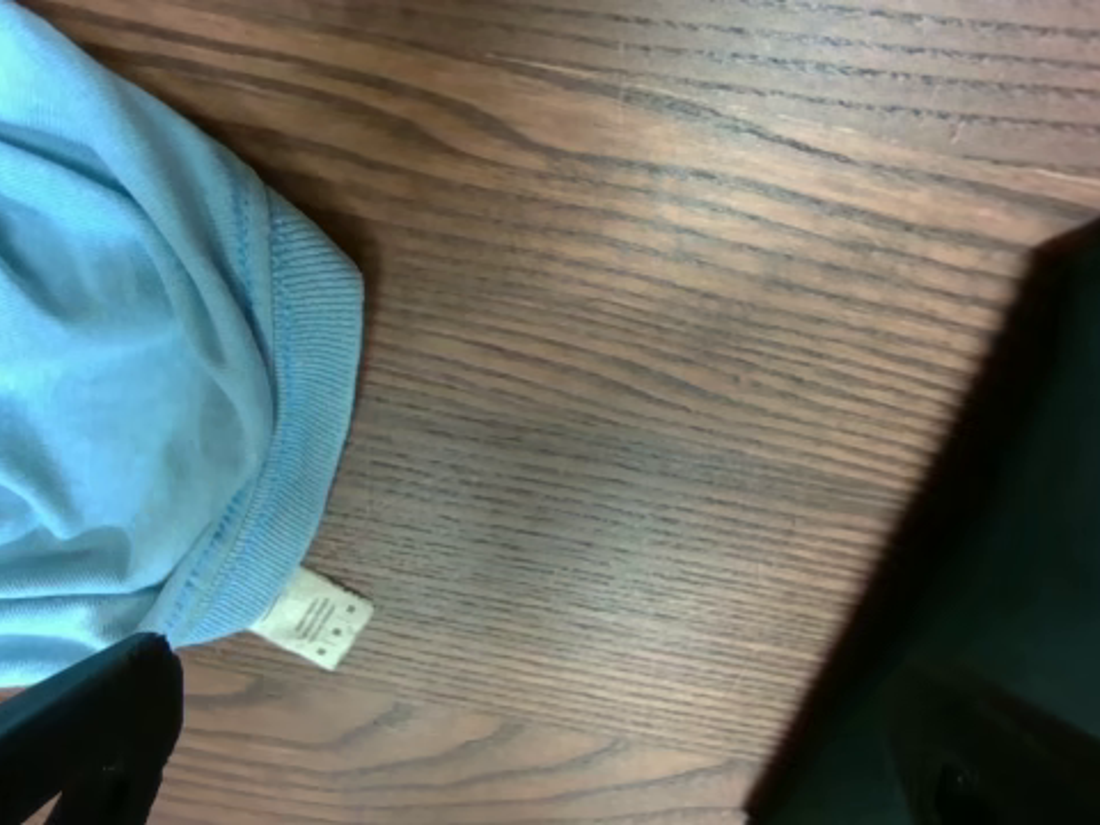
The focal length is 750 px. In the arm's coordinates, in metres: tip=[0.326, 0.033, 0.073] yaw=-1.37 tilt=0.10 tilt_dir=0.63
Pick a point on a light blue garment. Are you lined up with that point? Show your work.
Light blue garment: at (83, 305)
Going straight down, the gripper lands at: (550, 431)
Error right in the image ~ -0.098 m
Error up in the image ~ 0.031 m
Image right, in the arm's axes = (cos(yaw), sin(yaw)) = (cos(-1.37), sin(-1.37)) = (0.199, -0.980)
Image up, in the arm's axes = (-sin(yaw), cos(yaw)) = (0.980, 0.199)
Move = error right * image right + error up * image up = -0.098 * (0.199, -0.980) + 0.031 * (0.980, 0.199) = (0.011, 0.102) m
Target = tip + move = (0.326, 0.033) + (0.011, 0.102) = (0.337, 0.135) m
Distance to move = sqrt(0.011**2 + 0.102**2) = 0.103 m
Lined up (within 0.02 m)? 0.103 >= 0.02, so no
